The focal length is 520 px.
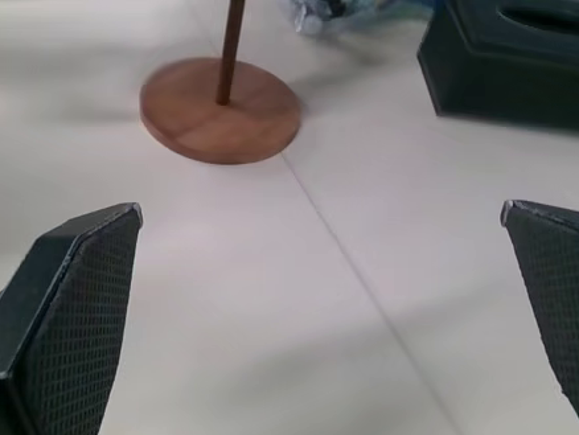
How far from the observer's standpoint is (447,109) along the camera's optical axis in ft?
1.686

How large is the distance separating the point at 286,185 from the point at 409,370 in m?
0.169

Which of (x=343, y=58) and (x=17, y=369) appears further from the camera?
(x=343, y=58)

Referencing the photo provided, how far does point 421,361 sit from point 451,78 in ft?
0.952

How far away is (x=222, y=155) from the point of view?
41.6 cm

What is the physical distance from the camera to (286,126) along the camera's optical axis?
1.507 feet

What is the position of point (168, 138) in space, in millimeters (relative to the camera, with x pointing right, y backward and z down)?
(-98, -415, -65)

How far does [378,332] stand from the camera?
1.099ft

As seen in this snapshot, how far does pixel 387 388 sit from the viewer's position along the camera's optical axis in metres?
0.310

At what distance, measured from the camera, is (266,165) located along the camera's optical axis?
42.8 centimetres

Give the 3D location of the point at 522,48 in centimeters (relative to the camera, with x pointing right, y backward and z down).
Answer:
(20.8, -47.4, -15.2)

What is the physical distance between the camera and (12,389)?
0.056 meters

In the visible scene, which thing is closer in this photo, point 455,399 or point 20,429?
point 20,429

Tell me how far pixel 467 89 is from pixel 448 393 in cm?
30.2

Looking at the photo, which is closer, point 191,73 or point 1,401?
point 1,401

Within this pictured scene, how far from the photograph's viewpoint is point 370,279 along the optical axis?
36.5 cm

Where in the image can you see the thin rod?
(230, 45)

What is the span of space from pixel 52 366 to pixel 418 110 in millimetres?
510
